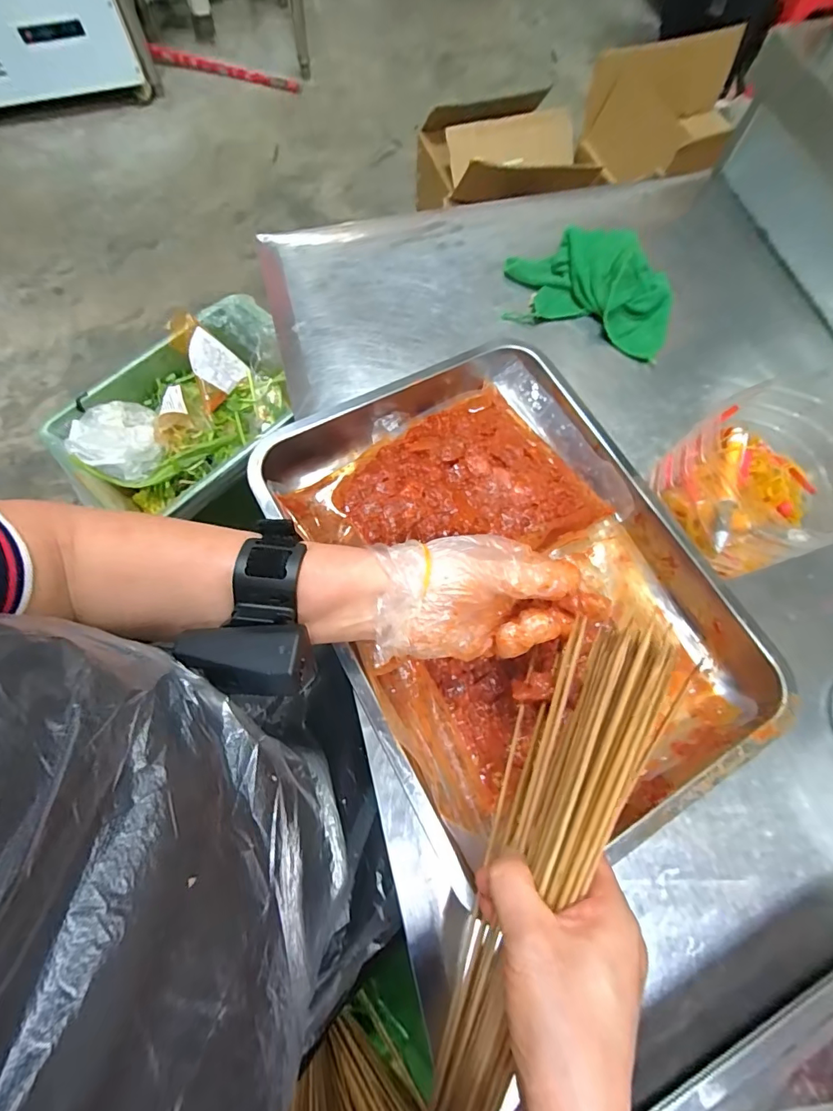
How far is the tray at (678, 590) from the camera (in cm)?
36.6
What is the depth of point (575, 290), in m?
0.468
